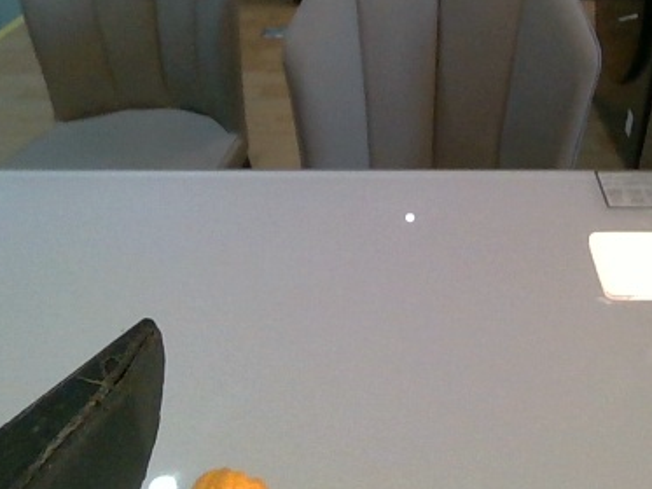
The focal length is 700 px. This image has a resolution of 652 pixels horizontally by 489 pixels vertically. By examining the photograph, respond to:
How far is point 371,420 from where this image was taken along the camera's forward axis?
539 millimetres

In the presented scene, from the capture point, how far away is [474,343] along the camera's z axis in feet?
1.967

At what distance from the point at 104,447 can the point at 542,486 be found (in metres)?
0.455

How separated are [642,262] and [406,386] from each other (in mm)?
285

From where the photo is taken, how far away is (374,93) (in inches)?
40.86

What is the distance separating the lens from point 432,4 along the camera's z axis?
3.263ft

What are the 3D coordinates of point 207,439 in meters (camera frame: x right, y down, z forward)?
(-0.085, 0.142, 0.530)

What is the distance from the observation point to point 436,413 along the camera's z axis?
54.0 centimetres

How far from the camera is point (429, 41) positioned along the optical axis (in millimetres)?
1013

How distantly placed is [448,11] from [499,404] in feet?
2.137

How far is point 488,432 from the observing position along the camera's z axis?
52.2 centimetres

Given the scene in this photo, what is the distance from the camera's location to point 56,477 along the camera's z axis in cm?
7.7

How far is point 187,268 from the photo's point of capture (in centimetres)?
71.6

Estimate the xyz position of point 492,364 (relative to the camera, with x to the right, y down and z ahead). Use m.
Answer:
(0.139, 0.100, 0.579)

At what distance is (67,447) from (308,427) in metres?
0.471

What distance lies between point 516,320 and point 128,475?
561 mm

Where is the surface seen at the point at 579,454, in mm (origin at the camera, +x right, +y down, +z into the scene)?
(184, 152, 499)

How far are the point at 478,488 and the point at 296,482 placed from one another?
12.5 cm
